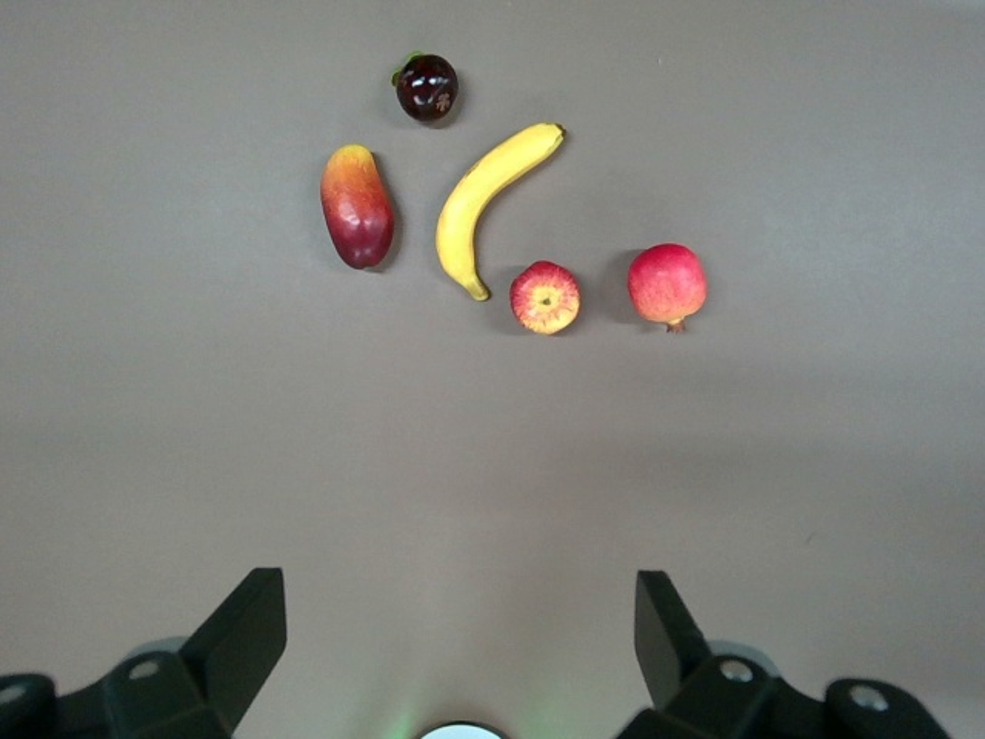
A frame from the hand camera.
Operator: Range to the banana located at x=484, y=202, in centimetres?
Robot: 59.7 centimetres
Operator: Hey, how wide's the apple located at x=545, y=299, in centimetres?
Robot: 6.9 centimetres
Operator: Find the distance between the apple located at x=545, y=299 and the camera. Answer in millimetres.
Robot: 580 millimetres
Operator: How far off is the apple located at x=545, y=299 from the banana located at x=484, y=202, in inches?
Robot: 4.6 inches
